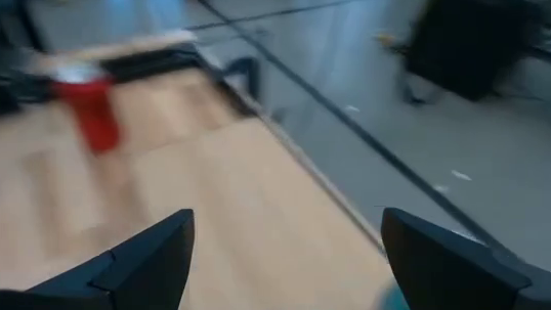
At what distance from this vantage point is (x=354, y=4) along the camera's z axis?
348.2 cm

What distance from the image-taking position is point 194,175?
41.7 centimetres

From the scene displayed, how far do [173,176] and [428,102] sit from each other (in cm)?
214.9

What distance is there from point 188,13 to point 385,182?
2.380 meters

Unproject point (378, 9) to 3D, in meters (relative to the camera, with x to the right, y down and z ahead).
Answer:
(1.027, -1.455, 3.405)

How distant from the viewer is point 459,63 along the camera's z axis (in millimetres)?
2221

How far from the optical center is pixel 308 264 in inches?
13.50

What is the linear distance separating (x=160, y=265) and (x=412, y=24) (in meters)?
3.619

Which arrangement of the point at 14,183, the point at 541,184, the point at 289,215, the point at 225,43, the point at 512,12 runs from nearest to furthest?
1. the point at 289,215
2. the point at 14,183
3. the point at 541,184
4. the point at 512,12
5. the point at 225,43

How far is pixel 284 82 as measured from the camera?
7.491 feet

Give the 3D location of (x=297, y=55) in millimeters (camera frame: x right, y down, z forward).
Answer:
(165, -761, 2586)

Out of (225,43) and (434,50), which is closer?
(434,50)

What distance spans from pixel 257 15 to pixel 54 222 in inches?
118.95

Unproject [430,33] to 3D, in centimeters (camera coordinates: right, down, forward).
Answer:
(102.4, -80.5, 225.7)

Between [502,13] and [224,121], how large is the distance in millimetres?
2115

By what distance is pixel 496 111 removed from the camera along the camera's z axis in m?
2.196

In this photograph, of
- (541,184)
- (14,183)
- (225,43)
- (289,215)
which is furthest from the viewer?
(225,43)

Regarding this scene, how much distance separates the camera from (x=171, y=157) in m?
0.436

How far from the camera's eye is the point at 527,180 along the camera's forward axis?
1737mm

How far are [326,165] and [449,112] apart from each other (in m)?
0.999

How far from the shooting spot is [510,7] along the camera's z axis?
1958mm

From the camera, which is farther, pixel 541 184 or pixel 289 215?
pixel 541 184
